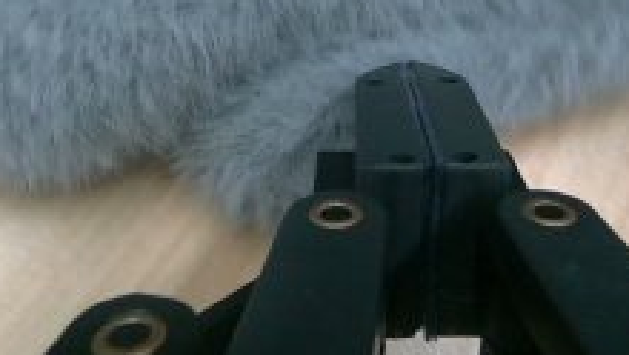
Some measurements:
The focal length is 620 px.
Operator: Please tell me whether pixel (424, 10) or pixel (490, 207) is farther from the camera.
Robot: pixel (424, 10)
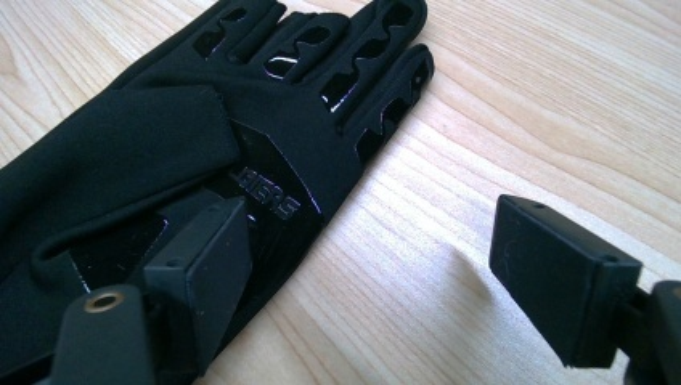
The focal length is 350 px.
Operator: Please tell me whether pixel (455, 55) or pixel (381, 230) is farther from the camera.
Robot: pixel (455, 55)
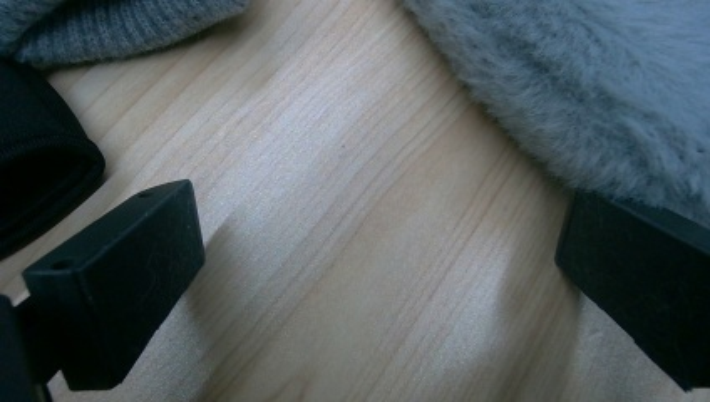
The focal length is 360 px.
Operator: Please tell me whether pixel (650, 273) or pixel (493, 82) is farther from the camera.
Robot: pixel (493, 82)
